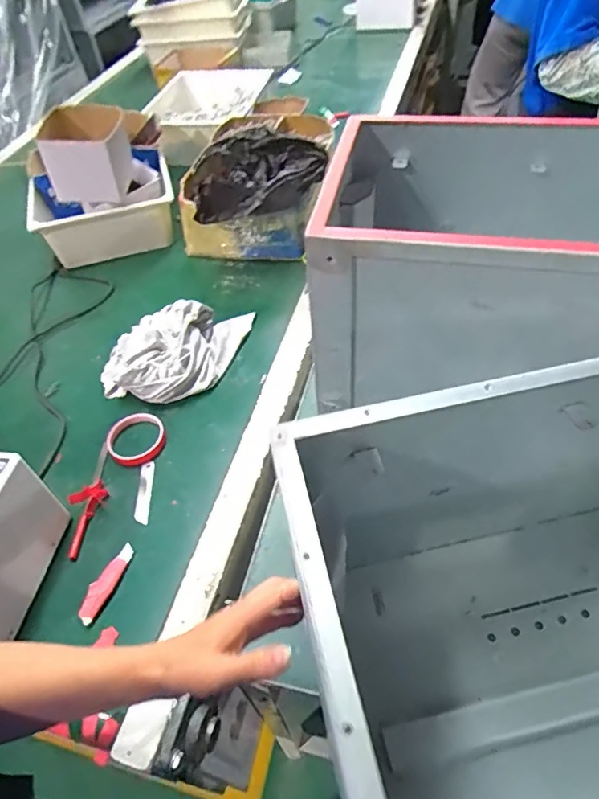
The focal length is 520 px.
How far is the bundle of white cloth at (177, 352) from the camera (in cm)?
84.8
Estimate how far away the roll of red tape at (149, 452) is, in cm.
77.1
